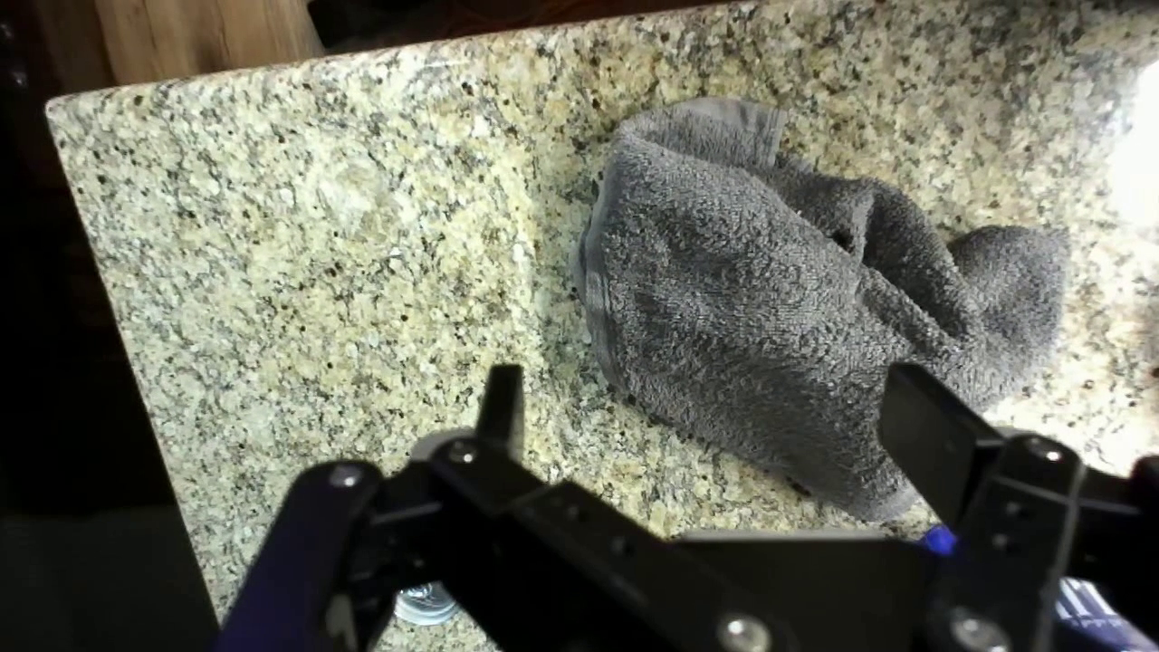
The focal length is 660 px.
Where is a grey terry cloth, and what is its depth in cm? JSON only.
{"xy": [774, 279], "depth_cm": 33.3}
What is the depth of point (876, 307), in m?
0.33
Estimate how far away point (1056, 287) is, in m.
0.34
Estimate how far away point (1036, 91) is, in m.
0.38
